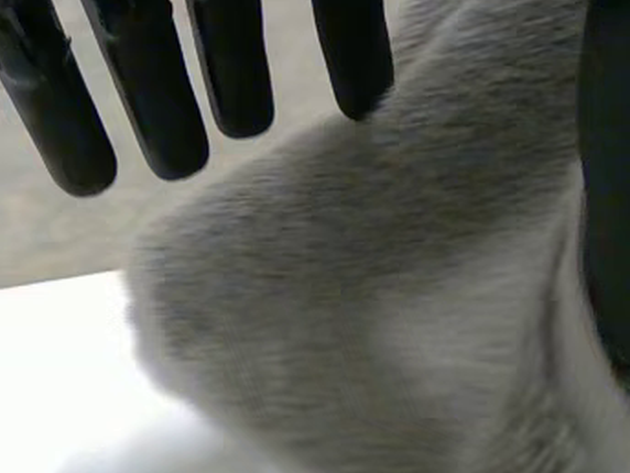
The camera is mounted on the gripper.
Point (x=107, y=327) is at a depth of 0.489 meters.
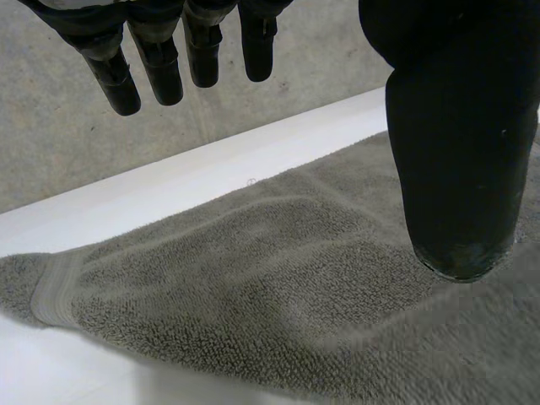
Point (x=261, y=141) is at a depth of 0.692 meters.
